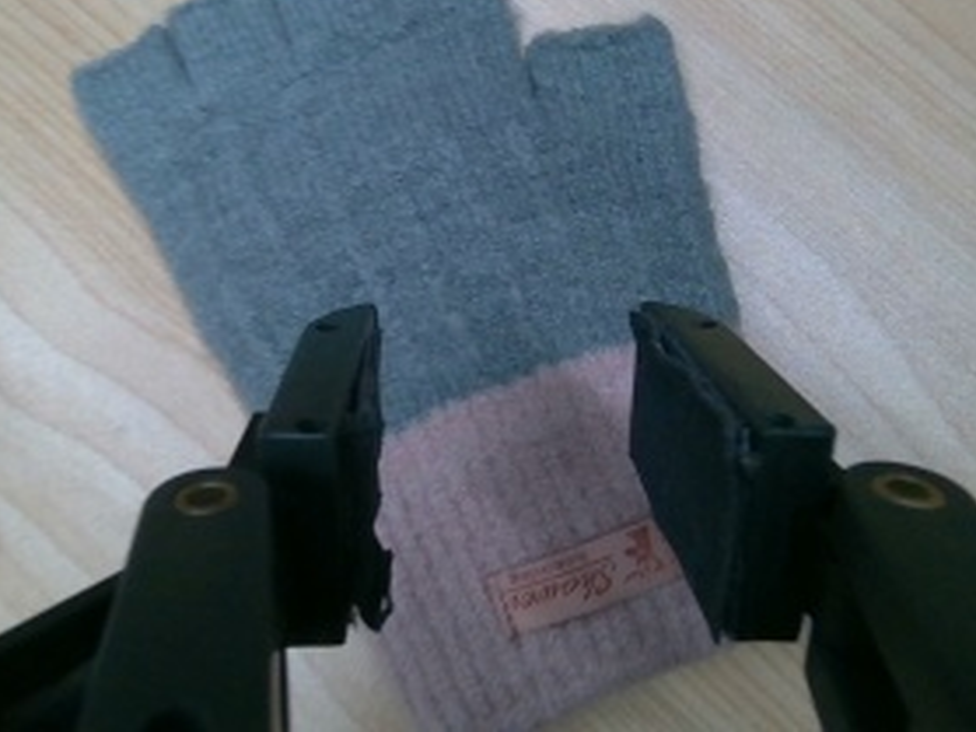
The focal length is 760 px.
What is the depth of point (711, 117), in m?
0.152
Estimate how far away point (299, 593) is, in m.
0.074
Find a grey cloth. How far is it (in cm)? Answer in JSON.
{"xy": [358, 162], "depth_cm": 14.8}
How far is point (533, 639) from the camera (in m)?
0.127
